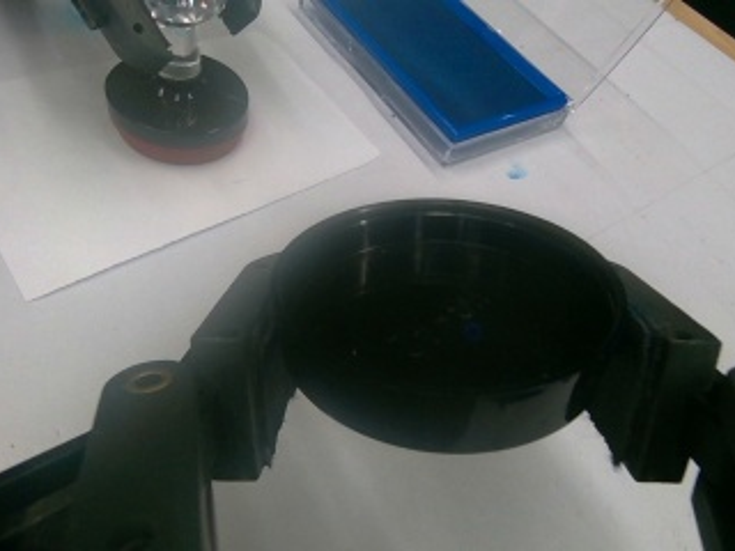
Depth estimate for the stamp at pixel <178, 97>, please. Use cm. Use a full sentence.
The stamp at pixel <178, 97> sits 18.8 centimeters from the camera.
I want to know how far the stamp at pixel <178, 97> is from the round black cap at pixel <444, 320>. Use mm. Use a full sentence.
The actual distance between the stamp at pixel <178, 97> and the round black cap at pixel <444, 320> is close to 139 millimeters.
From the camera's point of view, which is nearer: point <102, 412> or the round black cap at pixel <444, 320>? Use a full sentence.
From the camera's viewpoint, the closer of point <102, 412> and the round black cap at pixel <444, 320> is point <102, 412>.
